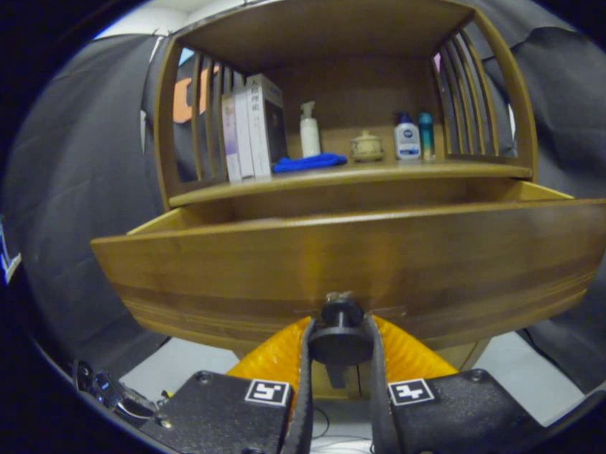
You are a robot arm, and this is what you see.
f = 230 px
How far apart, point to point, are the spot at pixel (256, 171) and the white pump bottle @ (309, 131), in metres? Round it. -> 0.18
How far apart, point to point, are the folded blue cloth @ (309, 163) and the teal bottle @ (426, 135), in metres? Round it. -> 0.31
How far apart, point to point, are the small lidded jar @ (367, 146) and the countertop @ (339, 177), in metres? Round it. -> 0.28
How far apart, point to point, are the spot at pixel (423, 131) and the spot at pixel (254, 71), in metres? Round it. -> 0.51
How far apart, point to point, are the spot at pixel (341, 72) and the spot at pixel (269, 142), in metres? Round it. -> 0.31
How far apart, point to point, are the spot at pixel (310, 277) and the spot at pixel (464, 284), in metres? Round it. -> 0.10
